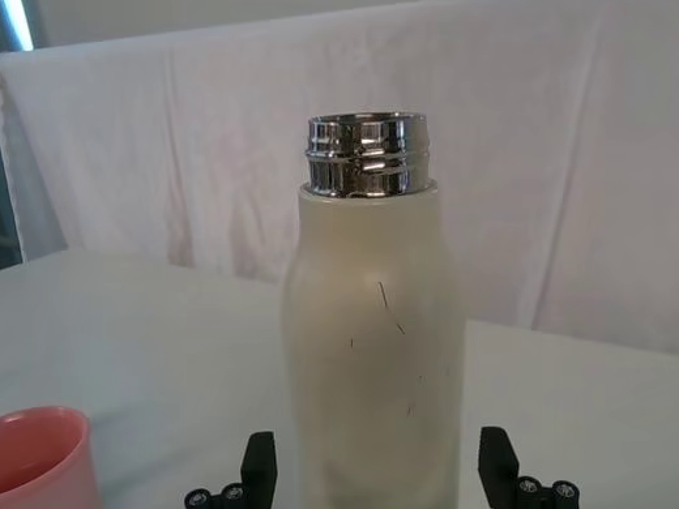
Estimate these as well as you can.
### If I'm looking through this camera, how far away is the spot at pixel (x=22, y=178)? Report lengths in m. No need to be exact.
Roughly 0.91 metres from the viewpoint.

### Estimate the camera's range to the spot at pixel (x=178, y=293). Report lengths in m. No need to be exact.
Close to 0.64 metres.

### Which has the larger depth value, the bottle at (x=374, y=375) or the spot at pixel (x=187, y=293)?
The spot at pixel (x=187, y=293) sits farther back.

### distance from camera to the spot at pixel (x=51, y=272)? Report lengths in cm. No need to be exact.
It's 74 centimetres away.

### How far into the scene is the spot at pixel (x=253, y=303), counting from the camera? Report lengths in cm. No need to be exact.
It's roughly 59 centimetres from the lens.

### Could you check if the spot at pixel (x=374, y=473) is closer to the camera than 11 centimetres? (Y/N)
N

